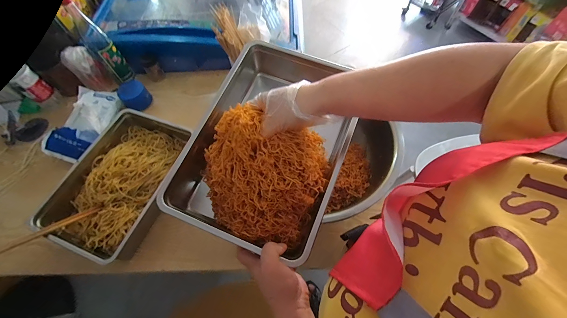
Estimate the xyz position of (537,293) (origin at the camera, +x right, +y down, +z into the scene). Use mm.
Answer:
(128, 68, 127)

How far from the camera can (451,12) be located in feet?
6.485

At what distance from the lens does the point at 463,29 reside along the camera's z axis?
6.745 feet

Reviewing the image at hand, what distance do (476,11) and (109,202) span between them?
2450 mm

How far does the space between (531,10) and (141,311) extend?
2.781 metres

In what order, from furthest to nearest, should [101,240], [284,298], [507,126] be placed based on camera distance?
1. [101,240]
2. [284,298]
3. [507,126]

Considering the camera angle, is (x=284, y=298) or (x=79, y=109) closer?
(x=284, y=298)

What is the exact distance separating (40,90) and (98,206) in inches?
17.08

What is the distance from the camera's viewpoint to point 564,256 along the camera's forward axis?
0.441 feet

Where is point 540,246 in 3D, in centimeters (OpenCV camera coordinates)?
(14.5, 4.9, 14.3)

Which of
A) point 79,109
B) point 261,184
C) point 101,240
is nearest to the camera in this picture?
point 261,184

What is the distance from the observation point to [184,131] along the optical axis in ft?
2.061

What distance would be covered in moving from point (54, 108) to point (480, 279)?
105.4 cm

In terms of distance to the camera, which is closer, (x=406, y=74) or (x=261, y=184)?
(x=406, y=74)

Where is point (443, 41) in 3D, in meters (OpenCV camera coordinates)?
(1.365, -1.005, 2.163)

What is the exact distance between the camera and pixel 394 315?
0.169m

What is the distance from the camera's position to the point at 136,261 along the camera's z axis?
52.7cm

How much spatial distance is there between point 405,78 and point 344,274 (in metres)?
0.217

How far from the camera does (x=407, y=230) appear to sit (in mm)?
212

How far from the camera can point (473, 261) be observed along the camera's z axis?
0.163 metres

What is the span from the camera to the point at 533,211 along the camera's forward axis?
157mm

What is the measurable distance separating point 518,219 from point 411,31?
2535 millimetres

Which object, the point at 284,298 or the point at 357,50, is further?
the point at 357,50
